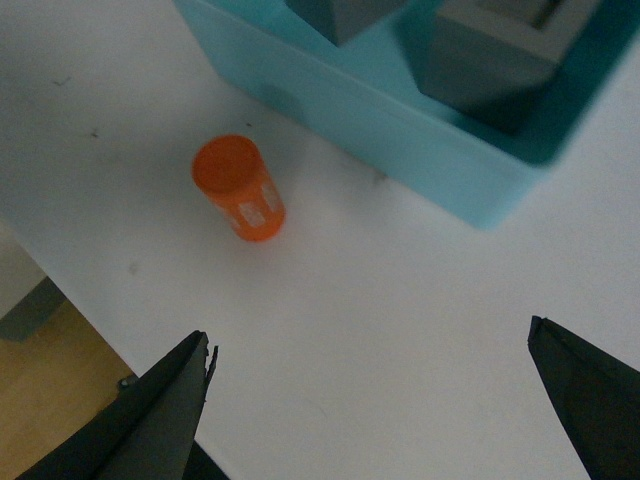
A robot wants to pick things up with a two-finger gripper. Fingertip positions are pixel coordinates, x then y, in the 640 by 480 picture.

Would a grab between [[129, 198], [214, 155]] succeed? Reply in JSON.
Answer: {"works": false, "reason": "finger_hits_object"}

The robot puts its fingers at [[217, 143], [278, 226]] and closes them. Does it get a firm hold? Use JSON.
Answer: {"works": true}

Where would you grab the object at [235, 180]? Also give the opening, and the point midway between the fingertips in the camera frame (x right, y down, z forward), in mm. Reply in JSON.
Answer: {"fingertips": [[196, 210], [281, 164]], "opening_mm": 67, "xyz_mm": [-56, -40, 275]}

